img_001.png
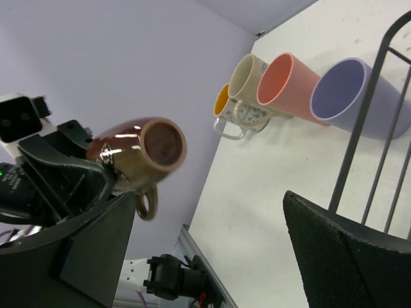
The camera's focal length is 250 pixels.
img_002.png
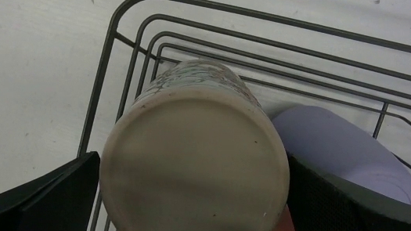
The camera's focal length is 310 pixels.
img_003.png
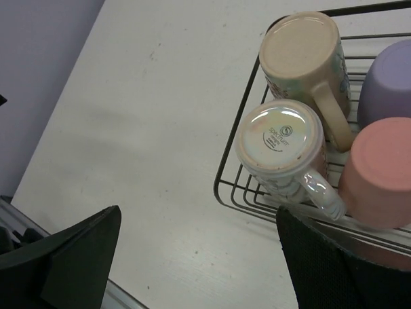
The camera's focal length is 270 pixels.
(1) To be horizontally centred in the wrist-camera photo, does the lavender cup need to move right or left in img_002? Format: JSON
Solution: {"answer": "left"}
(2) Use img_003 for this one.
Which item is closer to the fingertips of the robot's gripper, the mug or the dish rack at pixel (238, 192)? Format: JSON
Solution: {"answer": "mug"}
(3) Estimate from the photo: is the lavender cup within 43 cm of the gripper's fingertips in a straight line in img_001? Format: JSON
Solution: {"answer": true}
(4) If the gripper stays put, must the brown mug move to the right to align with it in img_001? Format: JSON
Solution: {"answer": true}
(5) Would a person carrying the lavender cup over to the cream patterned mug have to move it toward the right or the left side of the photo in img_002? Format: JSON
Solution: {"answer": "left"}
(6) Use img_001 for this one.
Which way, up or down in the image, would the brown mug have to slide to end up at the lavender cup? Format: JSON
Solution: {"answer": "up"}
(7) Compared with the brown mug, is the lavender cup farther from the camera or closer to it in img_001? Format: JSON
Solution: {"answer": "farther"}
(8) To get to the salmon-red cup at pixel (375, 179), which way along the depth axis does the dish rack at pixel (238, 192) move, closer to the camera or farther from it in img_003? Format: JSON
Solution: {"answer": "closer"}
